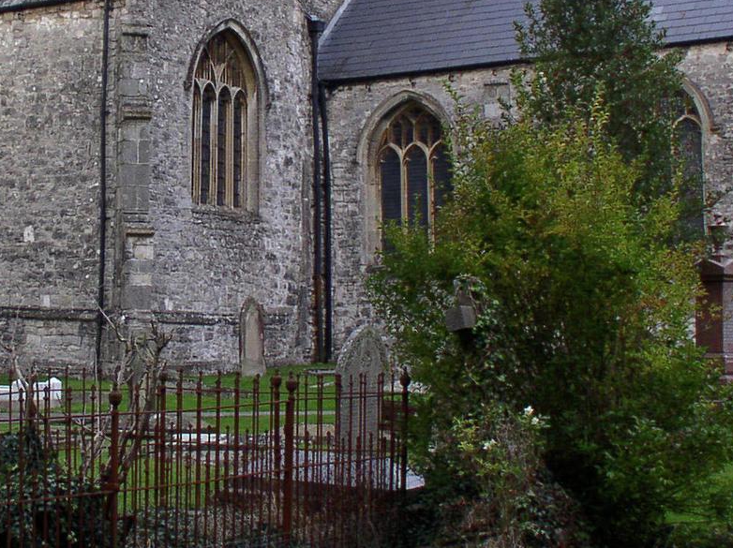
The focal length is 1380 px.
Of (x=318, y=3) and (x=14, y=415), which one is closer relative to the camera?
(x=14, y=415)

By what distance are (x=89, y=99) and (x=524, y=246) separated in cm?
1278

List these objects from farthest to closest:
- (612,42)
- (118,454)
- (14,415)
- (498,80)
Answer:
1. (498,80)
2. (612,42)
3. (14,415)
4. (118,454)

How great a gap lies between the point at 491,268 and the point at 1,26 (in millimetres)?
14476

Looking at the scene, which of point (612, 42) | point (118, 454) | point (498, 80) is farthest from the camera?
point (498, 80)

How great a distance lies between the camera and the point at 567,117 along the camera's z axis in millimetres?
15723

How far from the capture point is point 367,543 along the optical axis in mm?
10554

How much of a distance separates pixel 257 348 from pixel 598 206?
14567 millimetres

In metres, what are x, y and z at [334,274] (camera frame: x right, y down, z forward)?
(-0.64, -0.01, 26.92)

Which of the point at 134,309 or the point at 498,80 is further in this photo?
the point at 498,80

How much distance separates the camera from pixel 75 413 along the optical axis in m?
11.9

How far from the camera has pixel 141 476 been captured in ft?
32.1

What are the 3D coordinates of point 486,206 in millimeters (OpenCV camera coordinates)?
(896, -516, 10672)

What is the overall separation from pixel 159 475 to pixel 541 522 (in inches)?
104

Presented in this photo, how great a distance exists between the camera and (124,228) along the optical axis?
21215 millimetres

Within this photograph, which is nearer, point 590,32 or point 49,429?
point 49,429

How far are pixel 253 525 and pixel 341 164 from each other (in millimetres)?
17484

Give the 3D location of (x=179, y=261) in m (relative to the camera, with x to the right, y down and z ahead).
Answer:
(-3.03, -0.19, 22.33)

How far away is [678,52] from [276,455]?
44.8 ft

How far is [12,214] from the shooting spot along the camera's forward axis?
22304 mm

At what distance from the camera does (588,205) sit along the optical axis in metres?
10.4

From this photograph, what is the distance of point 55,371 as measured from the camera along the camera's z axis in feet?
68.6

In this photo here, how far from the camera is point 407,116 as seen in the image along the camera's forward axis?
26926 millimetres
